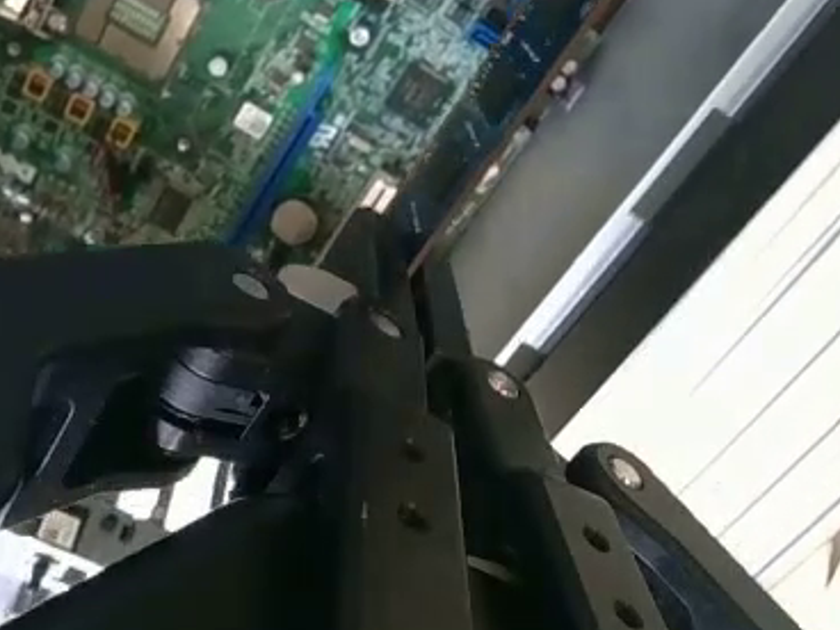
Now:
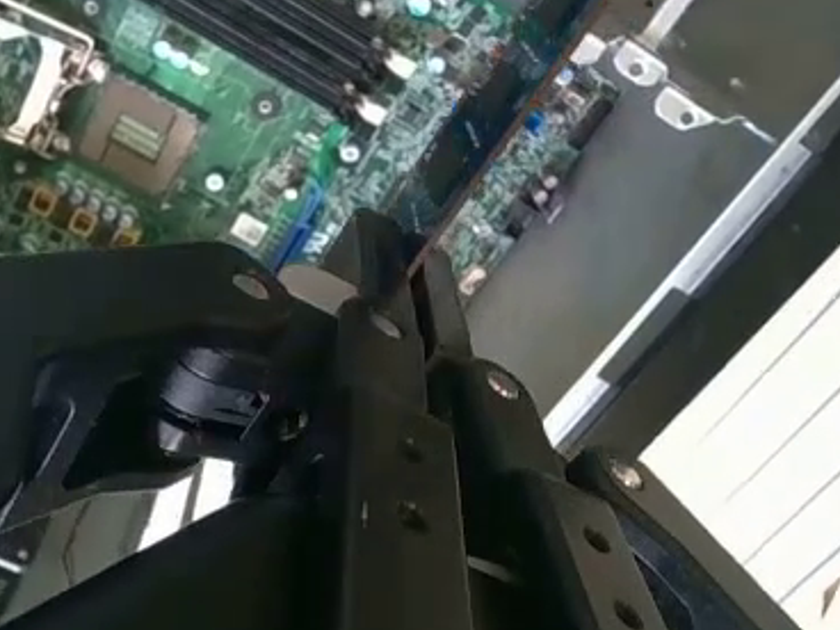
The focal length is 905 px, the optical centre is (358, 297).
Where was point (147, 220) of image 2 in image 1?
[146, 109]
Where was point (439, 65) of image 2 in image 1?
out of view
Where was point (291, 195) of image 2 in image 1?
[297, 80]
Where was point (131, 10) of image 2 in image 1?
out of view
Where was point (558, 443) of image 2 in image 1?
[588, 289]
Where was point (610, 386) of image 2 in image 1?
[645, 222]
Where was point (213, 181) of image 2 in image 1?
[216, 66]
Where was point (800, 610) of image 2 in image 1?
[815, 549]
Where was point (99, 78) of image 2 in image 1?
out of view
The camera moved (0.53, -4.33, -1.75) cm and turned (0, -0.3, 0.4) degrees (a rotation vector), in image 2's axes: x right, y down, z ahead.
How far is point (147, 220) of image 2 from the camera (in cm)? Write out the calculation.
In image 1: (146, 109)
Lens distortion: small
Corrected for the turn = (146, 109) rotated by (0, 0.3, -0.4) degrees = (150, 111)
Parallax in y = 111 - 220 = -109 px
Pixels from centre = 111 - 297 = -186 px
Depth = (focal length * move down - pixels from centre * move ahead) / parallax = (905 * (-4.33) - (-186) * (-1.75)) / (-109) = (-3918.65 - 325.5) / (-109) = -4244.15 / (-109) = 38.9 cm
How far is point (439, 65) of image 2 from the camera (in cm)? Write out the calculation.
In image 1: out of view, so can't triangulate
Depth by eye ≈ 34.5 cm
